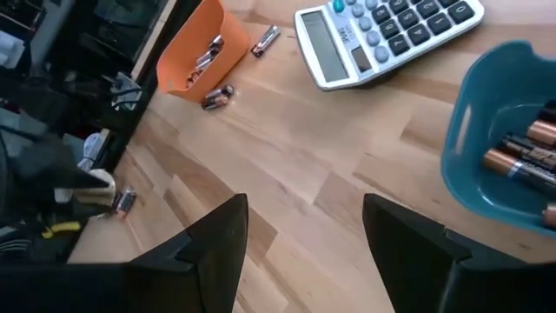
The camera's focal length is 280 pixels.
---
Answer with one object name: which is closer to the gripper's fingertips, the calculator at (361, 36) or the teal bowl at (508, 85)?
the teal bowl

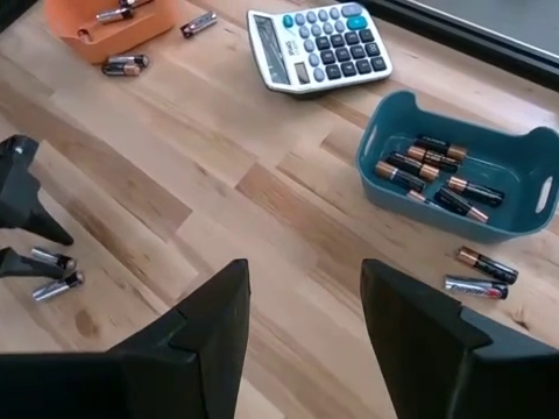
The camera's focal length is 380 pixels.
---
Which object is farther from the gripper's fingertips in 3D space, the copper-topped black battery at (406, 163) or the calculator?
the calculator

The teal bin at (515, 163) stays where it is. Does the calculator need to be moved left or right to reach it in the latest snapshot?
right

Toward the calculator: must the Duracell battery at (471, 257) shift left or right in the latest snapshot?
left

